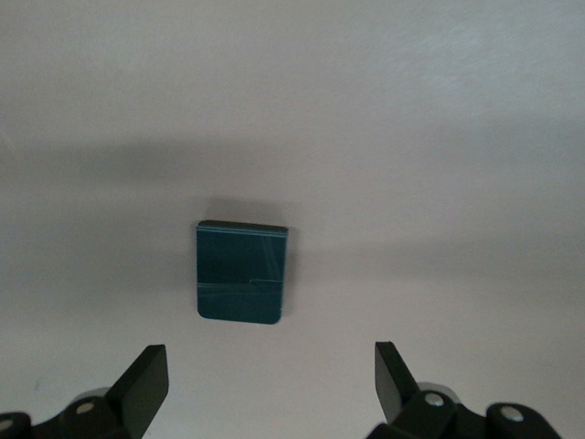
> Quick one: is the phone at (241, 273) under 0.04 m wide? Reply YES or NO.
NO
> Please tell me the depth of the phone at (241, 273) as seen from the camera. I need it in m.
Maybe 0.282 m.
